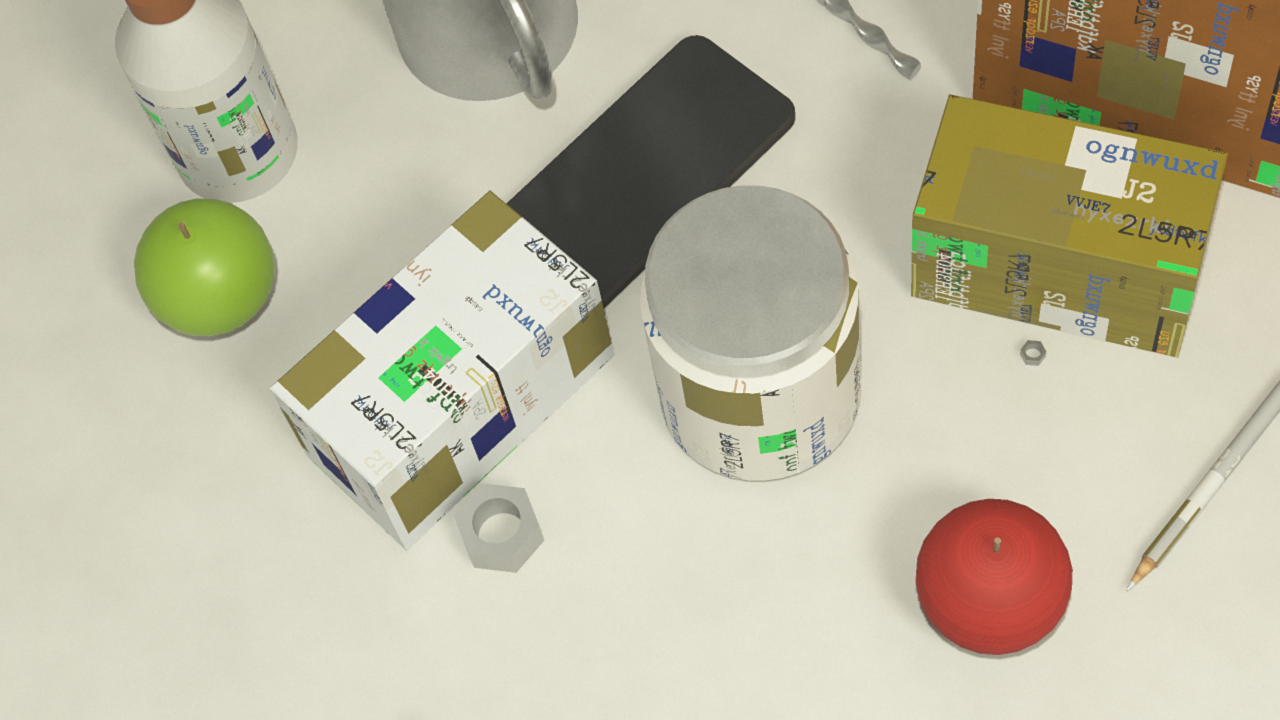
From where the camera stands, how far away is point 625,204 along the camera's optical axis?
1.052 metres

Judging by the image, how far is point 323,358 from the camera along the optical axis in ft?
3.149

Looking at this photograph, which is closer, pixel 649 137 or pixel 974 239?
pixel 974 239

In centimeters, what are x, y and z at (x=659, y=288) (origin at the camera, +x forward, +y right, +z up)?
(91.2, 0.8, 2.8)

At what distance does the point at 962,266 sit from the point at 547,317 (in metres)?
0.178

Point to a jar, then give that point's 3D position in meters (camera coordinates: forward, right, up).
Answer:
(753,332), at (0.900, 0.044, 0.011)

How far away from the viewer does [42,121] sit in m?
1.112

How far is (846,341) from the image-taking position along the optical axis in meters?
0.920

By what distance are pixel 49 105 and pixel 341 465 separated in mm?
279

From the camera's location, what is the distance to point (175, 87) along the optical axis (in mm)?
996

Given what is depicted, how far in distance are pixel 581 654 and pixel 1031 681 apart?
0.185 m

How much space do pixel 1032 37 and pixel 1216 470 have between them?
0.200m

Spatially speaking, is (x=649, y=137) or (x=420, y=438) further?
(x=649, y=137)

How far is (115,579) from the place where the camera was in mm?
1003

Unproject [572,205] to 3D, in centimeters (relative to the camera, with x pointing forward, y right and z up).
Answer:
(105.4, -3.1, 7.0)

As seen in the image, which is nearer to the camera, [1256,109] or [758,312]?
[758,312]

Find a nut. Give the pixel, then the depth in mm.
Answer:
(1036, 346), 1007 mm

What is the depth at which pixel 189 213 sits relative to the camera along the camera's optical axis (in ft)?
3.335

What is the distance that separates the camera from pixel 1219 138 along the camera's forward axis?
1008mm
